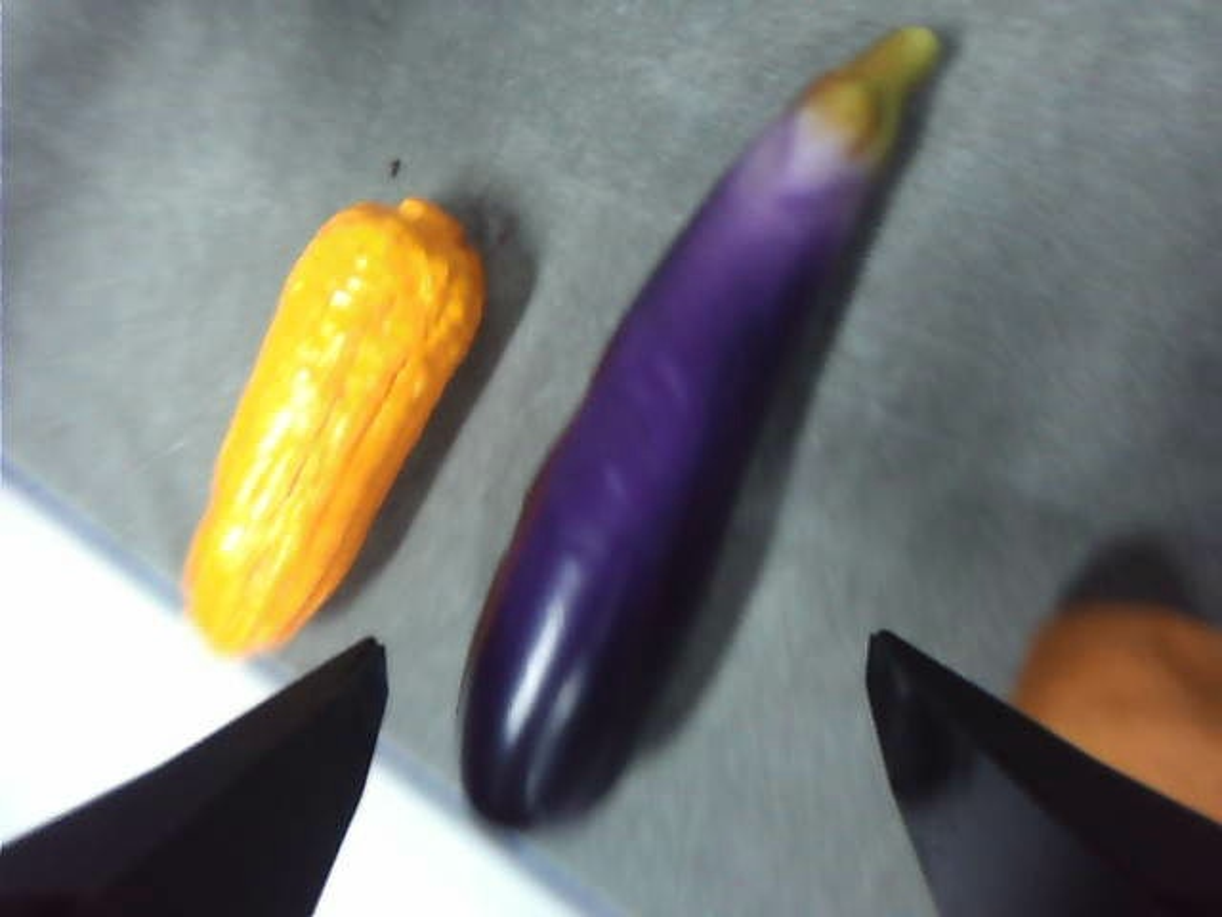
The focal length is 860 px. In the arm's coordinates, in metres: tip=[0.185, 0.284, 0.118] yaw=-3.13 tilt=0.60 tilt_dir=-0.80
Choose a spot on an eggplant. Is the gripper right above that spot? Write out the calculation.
Eggplant: at (650, 438)
Where the gripper would land: (792, 599)
Offset right in the image ≈ -0.020 m
Offset up in the image ≈ 0.036 m
Image right, in the arm's axes = (cos(yaw), sin(yaw)) = (cos(-3.13), sin(-3.13)) = (-1.000, -0.012)
Image up, in the arm's axes = (-sin(yaw), cos(yaw)) = (0.012, -1.000)
Move = offset right × image right + offset up × image up = -0.020 × (-1.000, -0.012) + 0.036 × (0.012, -1.000) = (0.020, -0.036) m
Target = tip + move = (0.185, 0.284) + (0.020, -0.036) = (0.205, 0.248) m
Length of the move = √(0.020² + (-0.036)²) = 0.041 m
Lined up (within 0.02 m)? 0.041 ≥ 0.02, so no
